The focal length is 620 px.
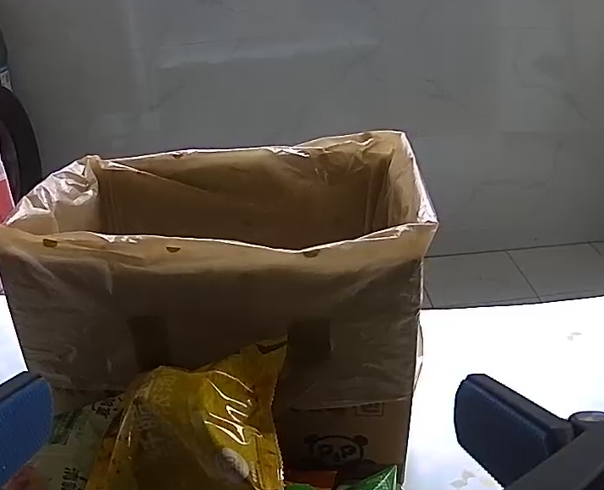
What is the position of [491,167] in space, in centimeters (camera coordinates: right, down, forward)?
(55.4, -22.3, 178.0)

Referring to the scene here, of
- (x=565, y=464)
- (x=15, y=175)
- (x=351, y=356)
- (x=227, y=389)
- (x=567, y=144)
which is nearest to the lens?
(x=565, y=464)

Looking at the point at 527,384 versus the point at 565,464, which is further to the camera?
the point at 527,384

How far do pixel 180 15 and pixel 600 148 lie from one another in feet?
4.20

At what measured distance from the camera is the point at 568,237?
6.213 feet

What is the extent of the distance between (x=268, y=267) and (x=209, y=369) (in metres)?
0.07

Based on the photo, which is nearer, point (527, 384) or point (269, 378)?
point (269, 378)

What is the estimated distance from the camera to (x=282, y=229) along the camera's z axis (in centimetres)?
57.4

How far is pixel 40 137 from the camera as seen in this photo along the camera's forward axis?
1.64 meters

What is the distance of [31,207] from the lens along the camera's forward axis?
462 mm

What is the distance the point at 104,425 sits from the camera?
0.40 m

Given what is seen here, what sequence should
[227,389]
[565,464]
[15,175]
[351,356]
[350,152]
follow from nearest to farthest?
[565,464] < [227,389] < [351,356] < [350,152] < [15,175]

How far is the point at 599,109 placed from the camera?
170.8cm

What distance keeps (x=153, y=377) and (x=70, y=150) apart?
1471 mm

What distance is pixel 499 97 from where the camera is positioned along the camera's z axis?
1.68 metres

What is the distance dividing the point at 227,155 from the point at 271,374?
252 mm

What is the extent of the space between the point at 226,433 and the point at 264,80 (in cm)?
140.5

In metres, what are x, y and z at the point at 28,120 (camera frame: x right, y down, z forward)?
(-0.703, -0.322, 1.501)

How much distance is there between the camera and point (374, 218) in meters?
0.56

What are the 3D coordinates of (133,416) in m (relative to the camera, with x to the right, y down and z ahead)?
(-0.095, 0.099, 0.345)

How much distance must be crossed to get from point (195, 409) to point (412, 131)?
148.3cm

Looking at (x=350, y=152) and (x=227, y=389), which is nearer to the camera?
(x=227, y=389)

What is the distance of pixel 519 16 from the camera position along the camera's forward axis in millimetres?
1585
